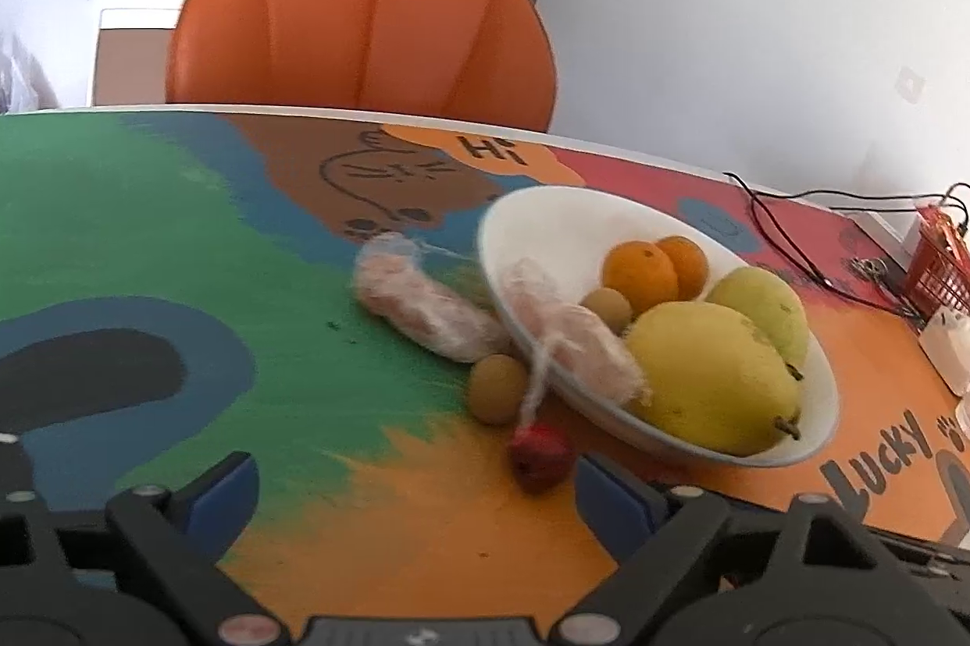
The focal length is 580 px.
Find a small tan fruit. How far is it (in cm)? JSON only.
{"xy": [498, 381], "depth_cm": 21.4}
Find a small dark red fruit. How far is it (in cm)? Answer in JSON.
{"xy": [542, 456], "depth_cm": 19.4}
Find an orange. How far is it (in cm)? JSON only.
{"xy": [637, 269], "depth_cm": 27.9}
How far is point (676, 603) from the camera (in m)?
0.065
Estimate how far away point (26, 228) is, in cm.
24.7
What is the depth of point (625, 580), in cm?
6.9
